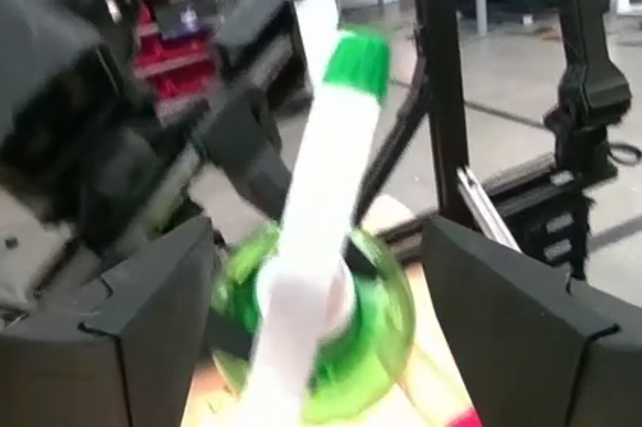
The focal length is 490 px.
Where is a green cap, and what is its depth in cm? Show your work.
Pixel: (358, 69)
Edges: (333, 53), (389, 73)
Apparent size = sqrt((389 - 333)^2 + (73 - 53)^2) = 59 px
True size: about 1.3 cm
Depth = focal length * true size / apparent size = 490 * 1.3 / 59 = 10.8 cm
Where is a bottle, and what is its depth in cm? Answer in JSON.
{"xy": [352, 359], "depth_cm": 16.3}
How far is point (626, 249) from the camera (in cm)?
182.2
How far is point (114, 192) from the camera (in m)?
0.16
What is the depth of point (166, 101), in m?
4.63
